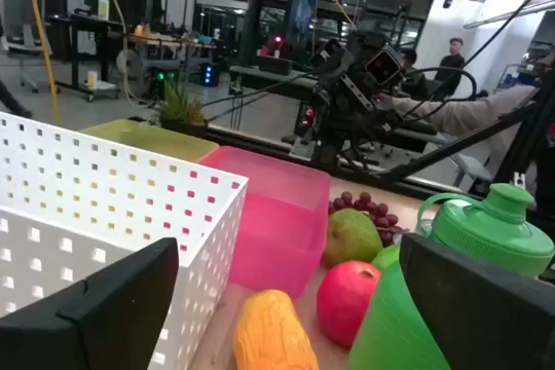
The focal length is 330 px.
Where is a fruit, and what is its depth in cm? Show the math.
Location: (348, 286)
Edges: (328, 336), (357, 261)
Size in pixels = sqrt((357 - 328)^2 + (336 - 261)^2) = 80 px
Physical size: about 7.1 cm
Distance = focal length * physical size / size in pixels = 330 * 7.1 / 80 = 29.3 cm
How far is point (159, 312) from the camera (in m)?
0.09
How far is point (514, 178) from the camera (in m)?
0.65
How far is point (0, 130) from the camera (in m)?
0.32
